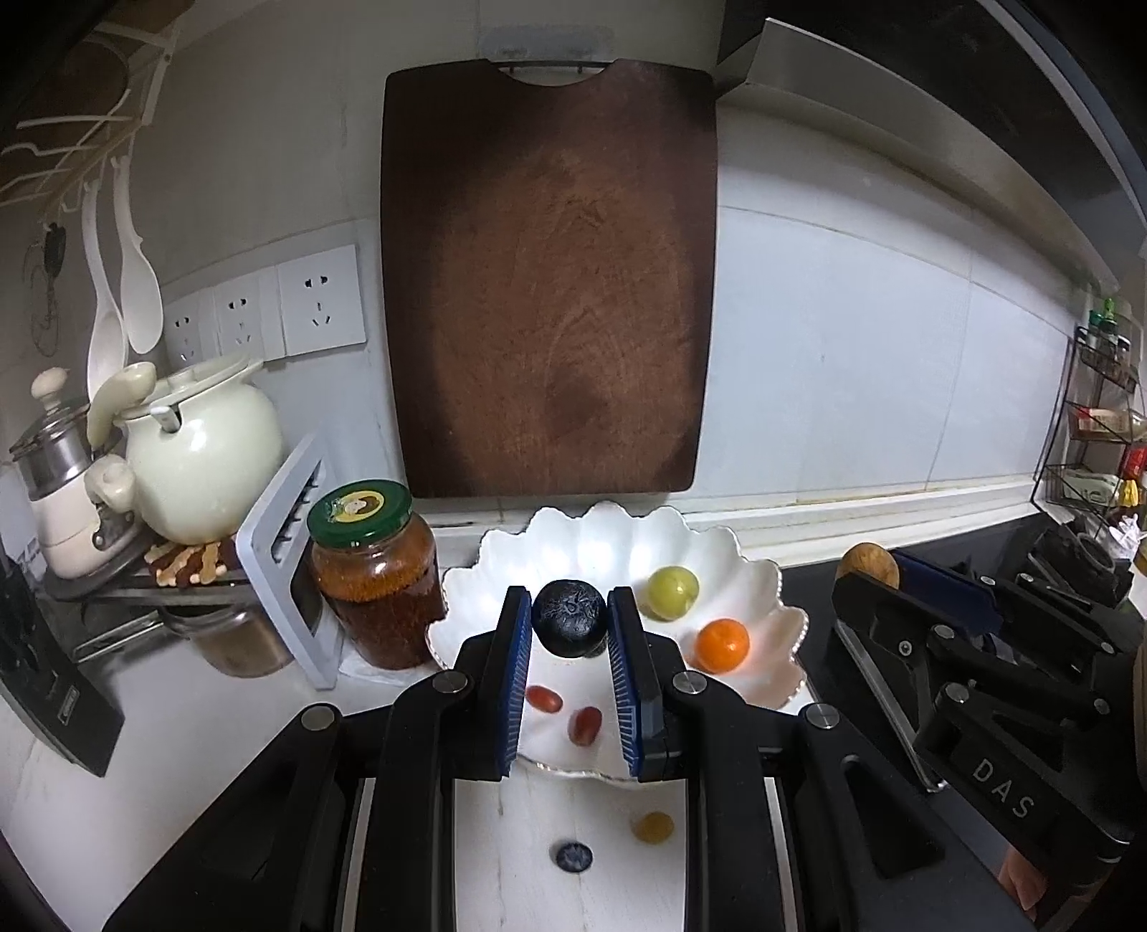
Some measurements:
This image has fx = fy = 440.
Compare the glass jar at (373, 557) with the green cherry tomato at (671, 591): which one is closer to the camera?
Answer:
glass jar
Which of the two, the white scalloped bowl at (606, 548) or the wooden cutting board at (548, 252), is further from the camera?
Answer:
white scalloped bowl
